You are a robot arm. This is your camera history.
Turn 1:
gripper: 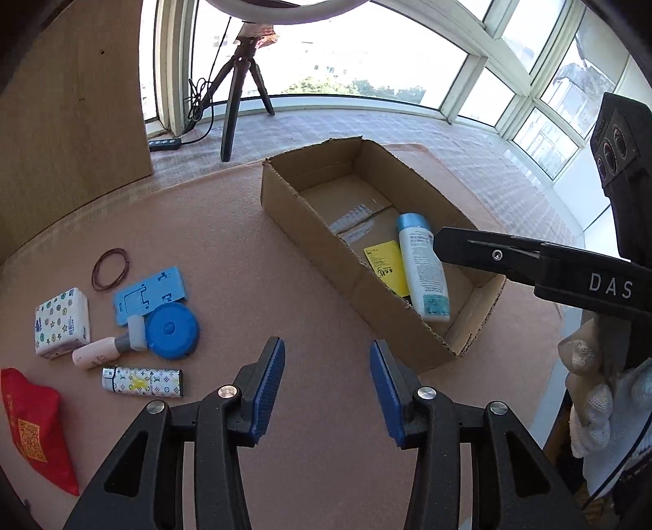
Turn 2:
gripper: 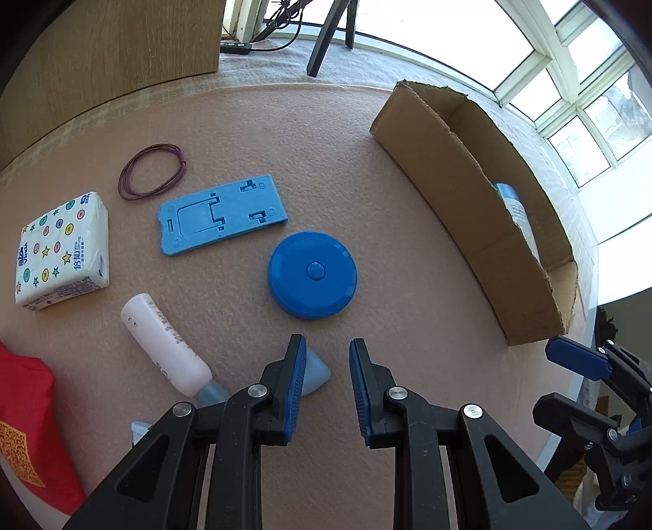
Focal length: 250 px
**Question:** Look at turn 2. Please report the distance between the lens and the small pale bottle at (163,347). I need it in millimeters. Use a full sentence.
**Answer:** The distance between the lens and the small pale bottle at (163,347) is 92mm.

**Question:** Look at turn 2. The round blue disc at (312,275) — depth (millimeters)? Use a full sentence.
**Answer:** From where the picture was taken, the round blue disc at (312,275) is about 133mm away.

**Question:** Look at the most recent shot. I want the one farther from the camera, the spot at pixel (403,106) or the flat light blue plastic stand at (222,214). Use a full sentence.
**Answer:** Of the spot at pixel (403,106) and the flat light blue plastic stand at (222,214), the one farther from the camera is the spot at pixel (403,106).

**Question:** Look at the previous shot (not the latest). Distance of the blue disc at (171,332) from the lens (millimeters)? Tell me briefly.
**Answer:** The depth of the blue disc at (171,332) is 174mm.

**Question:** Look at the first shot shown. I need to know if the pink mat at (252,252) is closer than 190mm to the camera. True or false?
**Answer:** false

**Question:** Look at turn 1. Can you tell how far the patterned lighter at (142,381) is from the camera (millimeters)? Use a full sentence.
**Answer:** The camera is separated from the patterned lighter at (142,381) by 148mm.

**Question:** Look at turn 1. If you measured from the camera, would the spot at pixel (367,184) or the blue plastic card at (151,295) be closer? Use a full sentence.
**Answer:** In the depth comparison of the spot at pixel (367,184) and the blue plastic card at (151,295), the closer one is the blue plastic card at (151,295).

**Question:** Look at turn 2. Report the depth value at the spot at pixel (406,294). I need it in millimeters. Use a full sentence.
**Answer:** The range from the camera to the spot at pixel (406,294) is 165mm.

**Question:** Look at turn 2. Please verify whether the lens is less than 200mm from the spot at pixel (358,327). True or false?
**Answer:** true

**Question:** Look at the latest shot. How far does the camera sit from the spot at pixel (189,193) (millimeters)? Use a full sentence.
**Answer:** The spot at pixel (189,193) appears at a camera distance of 137mm.

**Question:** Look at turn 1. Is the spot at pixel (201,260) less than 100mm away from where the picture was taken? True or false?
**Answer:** false

